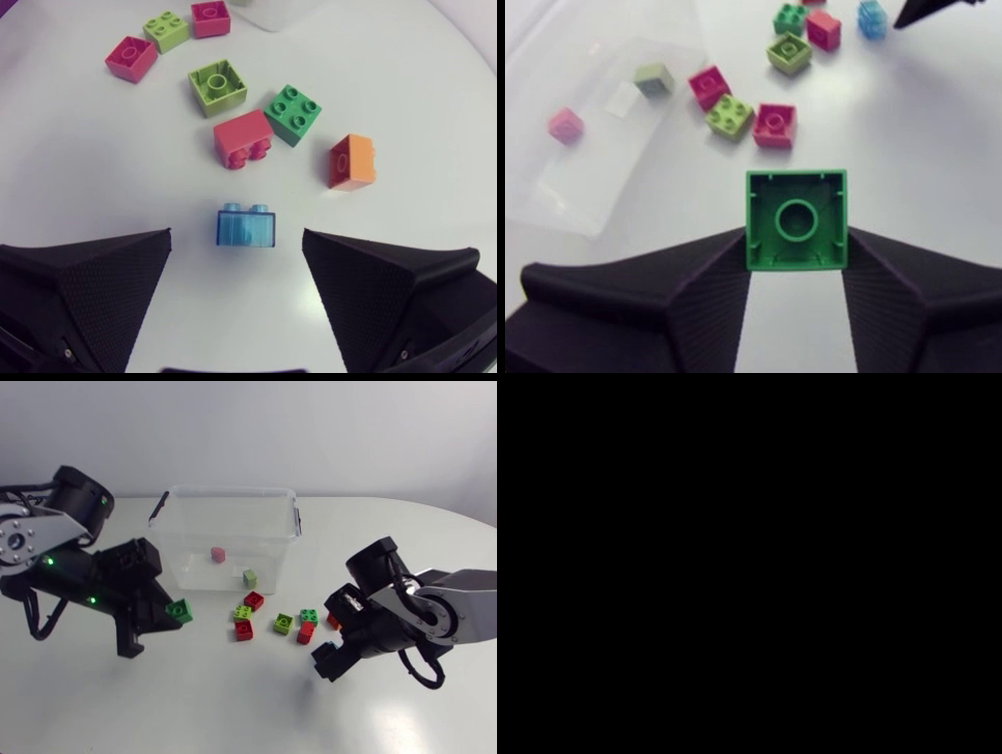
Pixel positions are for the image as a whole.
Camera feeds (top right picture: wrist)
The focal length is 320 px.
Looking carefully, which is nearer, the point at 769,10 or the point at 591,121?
the point at 591,121

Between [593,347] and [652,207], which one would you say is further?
[652,207]

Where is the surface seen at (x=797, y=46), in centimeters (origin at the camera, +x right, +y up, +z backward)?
(4.1, 13.7, -28.7)

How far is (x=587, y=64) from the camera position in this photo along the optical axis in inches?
7.12

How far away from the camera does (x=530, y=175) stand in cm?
17.3

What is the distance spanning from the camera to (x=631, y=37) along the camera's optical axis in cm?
20.7

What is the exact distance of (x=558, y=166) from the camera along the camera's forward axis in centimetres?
19.8

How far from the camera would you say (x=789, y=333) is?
0.720ft

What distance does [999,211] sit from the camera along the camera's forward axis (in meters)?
0.209

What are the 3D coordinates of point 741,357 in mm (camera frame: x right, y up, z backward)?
(-13, -132, -220)

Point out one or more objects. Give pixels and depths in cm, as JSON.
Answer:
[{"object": "dark green brick", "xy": [797, 218], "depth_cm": 10.4}]

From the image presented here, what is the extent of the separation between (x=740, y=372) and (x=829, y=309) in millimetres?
86

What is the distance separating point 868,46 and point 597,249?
0.338m

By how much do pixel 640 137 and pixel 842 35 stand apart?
23.2 centimetres

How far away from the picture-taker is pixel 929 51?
0.273 metres

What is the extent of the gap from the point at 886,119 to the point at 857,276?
8.42 inches

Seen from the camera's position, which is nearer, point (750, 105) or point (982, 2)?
point (982, 2)

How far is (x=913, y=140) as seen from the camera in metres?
0.248
